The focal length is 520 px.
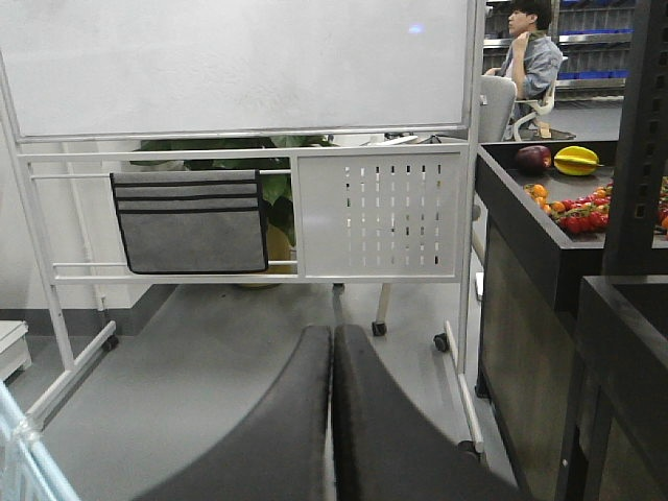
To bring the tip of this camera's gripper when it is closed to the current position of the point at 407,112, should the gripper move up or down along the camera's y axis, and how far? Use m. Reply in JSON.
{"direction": "up", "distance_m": 0.331}

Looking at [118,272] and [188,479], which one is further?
[118,272]

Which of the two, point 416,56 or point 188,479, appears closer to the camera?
point 188,479

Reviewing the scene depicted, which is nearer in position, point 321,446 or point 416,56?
point 321,446

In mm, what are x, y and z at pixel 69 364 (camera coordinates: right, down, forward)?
(-823, 408, 1635)

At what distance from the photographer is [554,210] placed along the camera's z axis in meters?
1.051

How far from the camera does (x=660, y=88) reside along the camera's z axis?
1.895 feet

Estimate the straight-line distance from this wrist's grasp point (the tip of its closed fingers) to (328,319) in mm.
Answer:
1909

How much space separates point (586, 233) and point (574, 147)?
0.426 metres

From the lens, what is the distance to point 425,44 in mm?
1212

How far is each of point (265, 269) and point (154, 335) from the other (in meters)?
0.767

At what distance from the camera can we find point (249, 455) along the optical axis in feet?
0.221

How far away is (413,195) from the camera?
4.386 feet

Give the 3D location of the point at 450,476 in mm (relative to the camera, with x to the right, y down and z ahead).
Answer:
(14, 29, 63)

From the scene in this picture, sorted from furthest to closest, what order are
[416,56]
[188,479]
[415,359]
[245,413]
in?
[415,359]
[245,413]
[416,56]
[188,479]

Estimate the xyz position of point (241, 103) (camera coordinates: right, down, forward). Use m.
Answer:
(-0.225, -0.327, 1.289)

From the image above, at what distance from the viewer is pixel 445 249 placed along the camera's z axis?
4.533ft

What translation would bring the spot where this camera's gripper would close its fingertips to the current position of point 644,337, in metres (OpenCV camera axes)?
(0.300, 0.068, 0.378)

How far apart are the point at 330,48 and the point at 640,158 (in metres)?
0.806

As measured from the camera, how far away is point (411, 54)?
122.1 centimetres

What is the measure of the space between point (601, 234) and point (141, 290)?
164.6cm

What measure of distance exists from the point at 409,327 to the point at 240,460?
1.912 metres

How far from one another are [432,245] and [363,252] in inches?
7.29

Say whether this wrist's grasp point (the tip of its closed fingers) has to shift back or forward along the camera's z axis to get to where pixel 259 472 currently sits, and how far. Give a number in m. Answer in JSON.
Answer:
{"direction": "back", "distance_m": 0.057}

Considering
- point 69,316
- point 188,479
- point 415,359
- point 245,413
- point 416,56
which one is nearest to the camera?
point 188,479

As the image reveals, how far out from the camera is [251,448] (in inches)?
2.73

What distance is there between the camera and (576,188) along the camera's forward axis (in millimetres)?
1191
